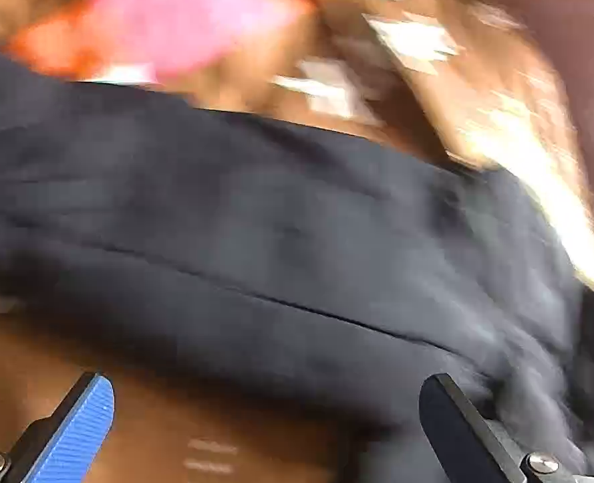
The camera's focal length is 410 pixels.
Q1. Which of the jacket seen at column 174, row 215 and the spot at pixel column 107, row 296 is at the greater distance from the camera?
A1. The jacket seen at column 174, row 215 is the more distant one.

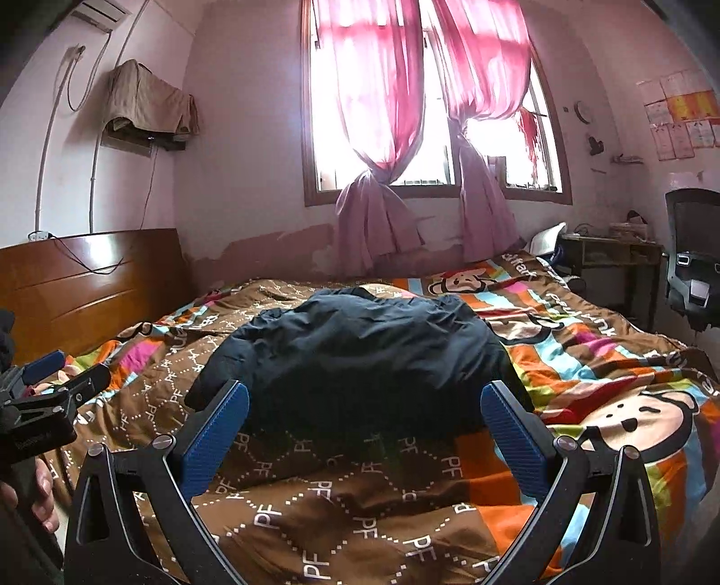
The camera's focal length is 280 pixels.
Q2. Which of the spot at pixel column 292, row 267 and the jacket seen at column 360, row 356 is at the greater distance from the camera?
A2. The spot at pixel column 292, row 267 is the more distant one.

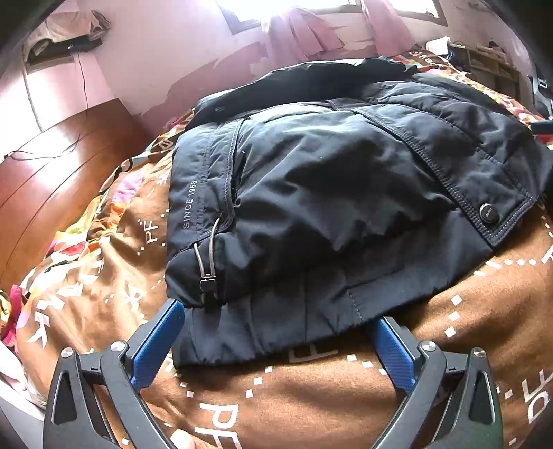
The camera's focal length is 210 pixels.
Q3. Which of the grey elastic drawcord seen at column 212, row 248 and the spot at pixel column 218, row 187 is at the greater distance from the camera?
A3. The spot at pixel column 218, row 187 is the more distant one.

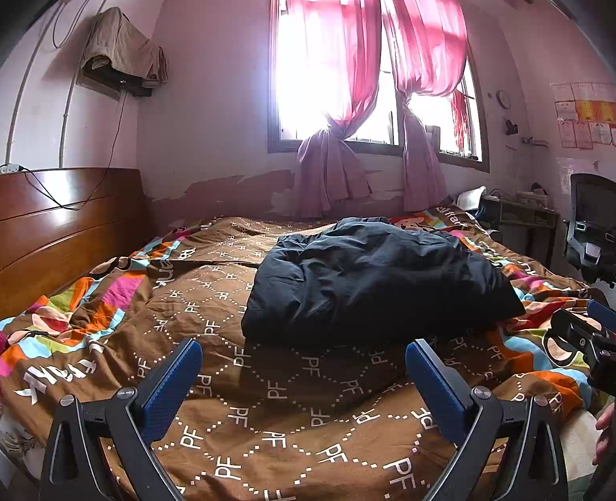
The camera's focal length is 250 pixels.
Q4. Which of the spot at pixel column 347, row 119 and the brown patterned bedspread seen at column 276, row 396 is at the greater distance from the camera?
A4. The spot at pixel column 347, row 119 is the more distant one.

